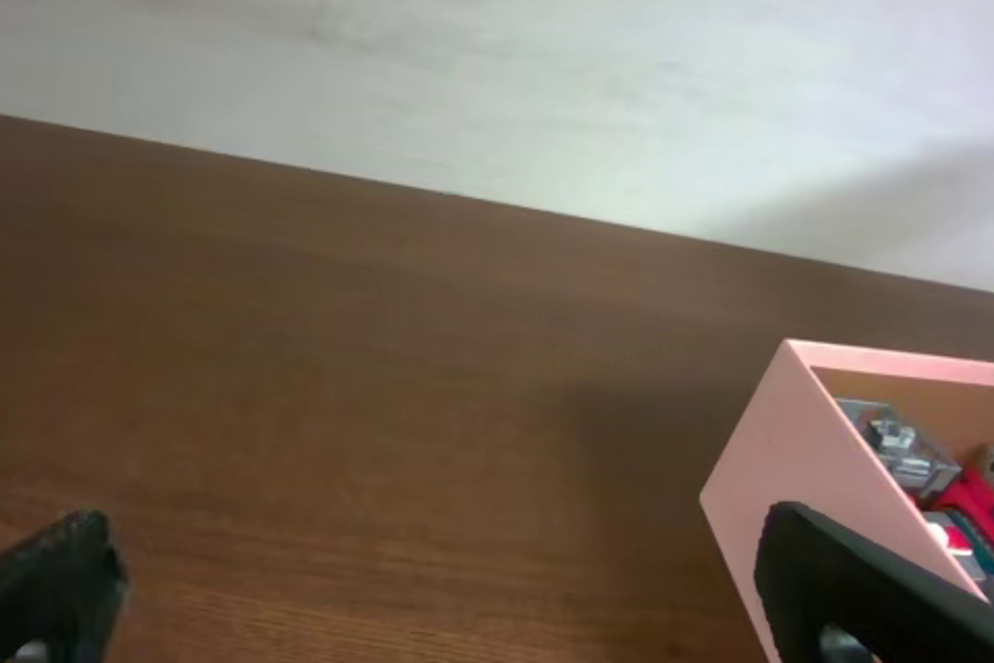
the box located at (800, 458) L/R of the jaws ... Right
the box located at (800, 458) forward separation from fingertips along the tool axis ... 0.146 m
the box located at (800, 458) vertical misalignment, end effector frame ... Down by 0.104 m
